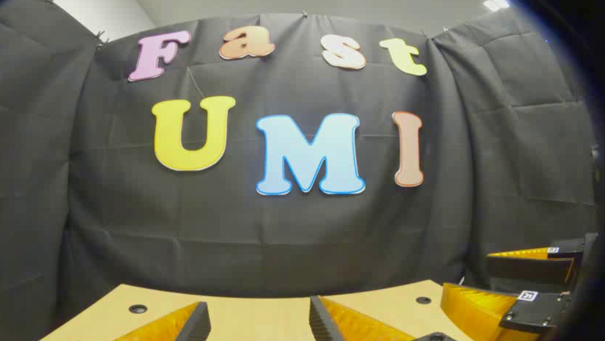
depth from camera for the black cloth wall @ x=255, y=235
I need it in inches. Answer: Approximately 31.3 in
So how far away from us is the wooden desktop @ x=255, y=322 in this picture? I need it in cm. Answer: Approximately 50.7 cm
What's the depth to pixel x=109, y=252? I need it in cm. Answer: Approximately 65.7 cm
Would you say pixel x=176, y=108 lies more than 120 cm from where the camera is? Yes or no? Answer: No
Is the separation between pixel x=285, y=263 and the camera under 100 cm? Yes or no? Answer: Yes
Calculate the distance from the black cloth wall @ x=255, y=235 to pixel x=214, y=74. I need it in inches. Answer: Approximately 30.3 in
